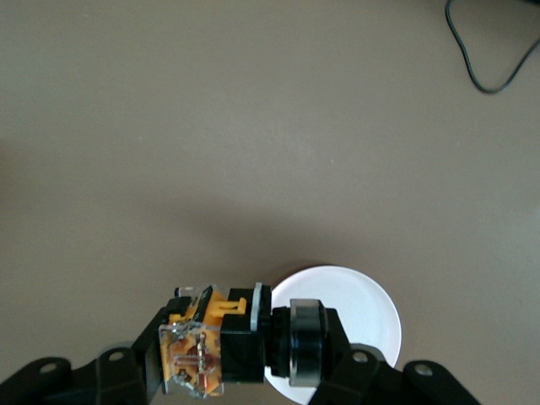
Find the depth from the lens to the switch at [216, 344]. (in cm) 12.4 cm.
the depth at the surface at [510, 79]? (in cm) 39.6 cm.
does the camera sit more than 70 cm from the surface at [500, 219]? No.
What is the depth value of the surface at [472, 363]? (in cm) 42.6 cm.
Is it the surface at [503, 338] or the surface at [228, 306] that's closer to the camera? The surface at [228, 306].
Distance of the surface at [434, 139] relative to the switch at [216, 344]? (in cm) 38.1 cm.
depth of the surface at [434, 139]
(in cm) 40.2 cm.
